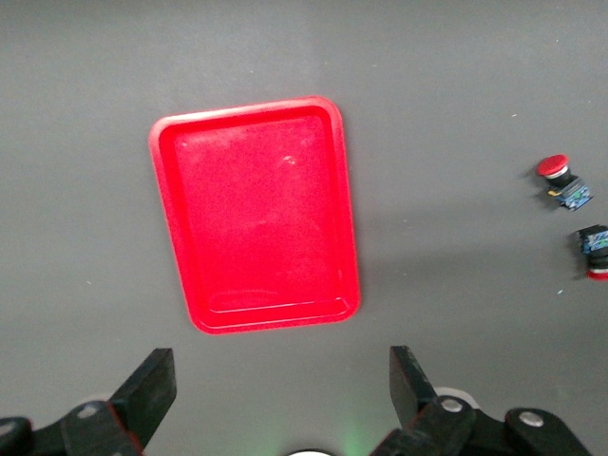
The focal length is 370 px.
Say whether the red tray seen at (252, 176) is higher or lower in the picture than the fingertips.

higher

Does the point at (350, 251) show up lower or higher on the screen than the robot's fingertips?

higher

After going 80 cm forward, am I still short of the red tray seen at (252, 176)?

no

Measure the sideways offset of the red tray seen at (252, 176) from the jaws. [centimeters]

left 7.0 cm

